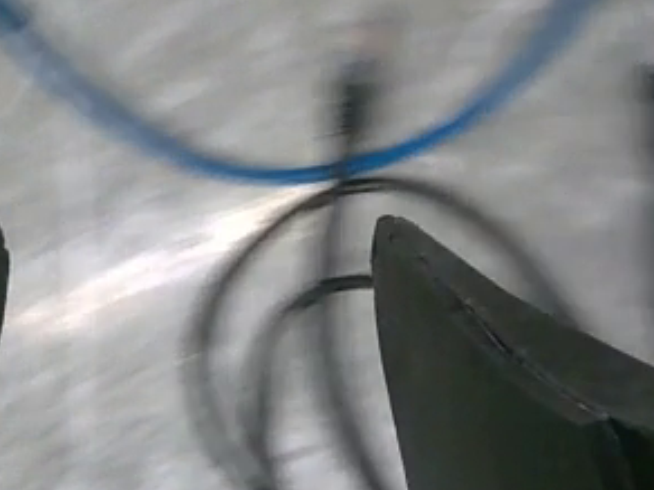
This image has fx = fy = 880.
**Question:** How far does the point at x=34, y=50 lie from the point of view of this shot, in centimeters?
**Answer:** Maybe 36.7 cm.

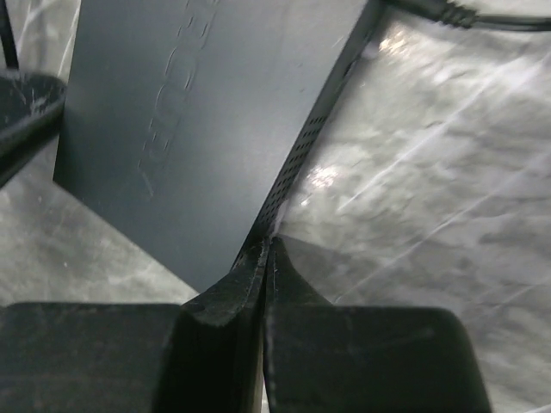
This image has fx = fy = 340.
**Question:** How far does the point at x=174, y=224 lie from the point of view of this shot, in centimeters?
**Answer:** Maybe 13.8 cm.

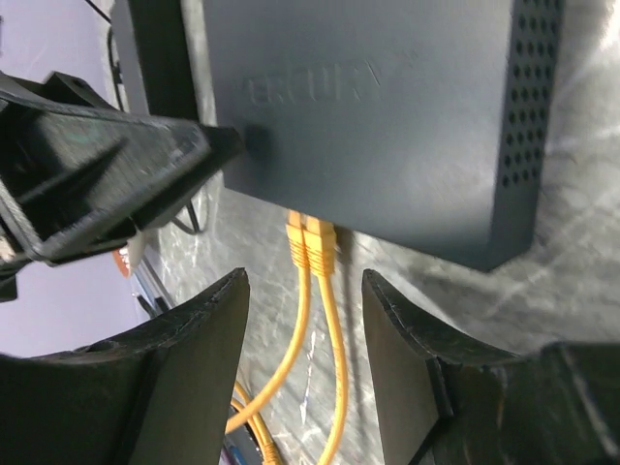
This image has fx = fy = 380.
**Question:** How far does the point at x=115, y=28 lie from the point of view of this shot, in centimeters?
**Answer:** Maybe 28.0 cm.

